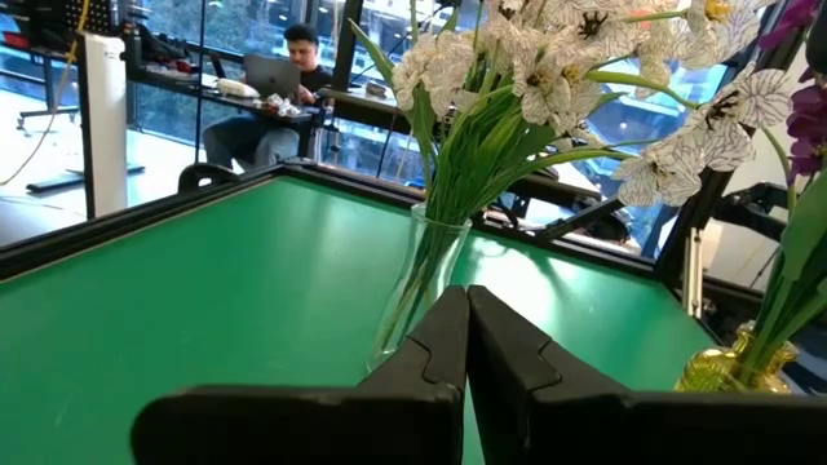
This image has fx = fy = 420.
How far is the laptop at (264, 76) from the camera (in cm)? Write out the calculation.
Actual span ≈ 29.1 cm
Edge pixels: (246, 74), (298, 81)
Span in pixels = √((298 - 246)² + (81 - 74)²) = 52 px
Depth = focal length · actual span / span in pixels = 420 · 29.1 / 52 = 235.0 cm
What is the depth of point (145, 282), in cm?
40.1
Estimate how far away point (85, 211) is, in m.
2.28
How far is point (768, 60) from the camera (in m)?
0.60
